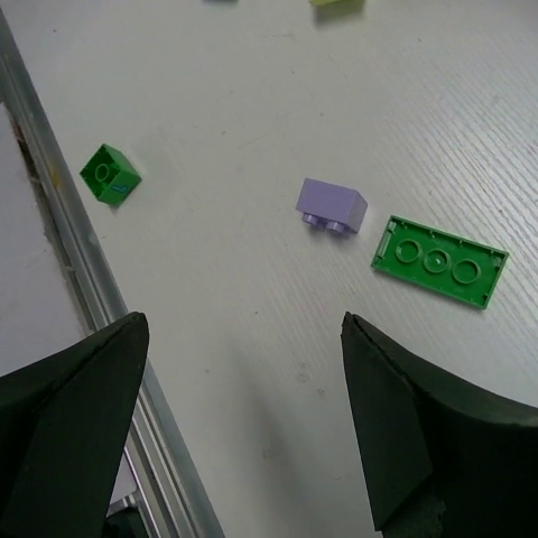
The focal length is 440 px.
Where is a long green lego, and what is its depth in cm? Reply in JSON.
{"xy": [460, 268], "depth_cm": 23.4}
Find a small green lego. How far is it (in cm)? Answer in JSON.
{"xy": [111, 178], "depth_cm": 32.8}
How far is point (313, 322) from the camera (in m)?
0.273
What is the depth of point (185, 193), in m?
0.320
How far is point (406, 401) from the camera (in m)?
0.084
